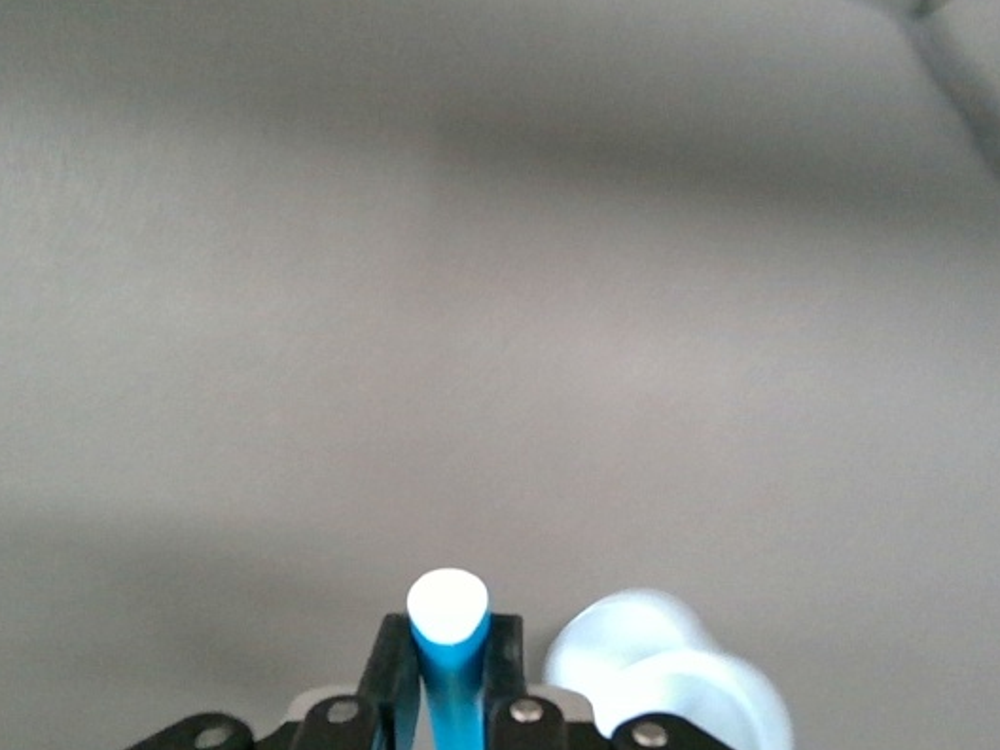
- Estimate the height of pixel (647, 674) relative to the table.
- 8.1 cm
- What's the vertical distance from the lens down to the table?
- 39.0 cm
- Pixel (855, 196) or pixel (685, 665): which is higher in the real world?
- Pixel (685, 665)
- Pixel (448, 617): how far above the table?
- 25.4 cm
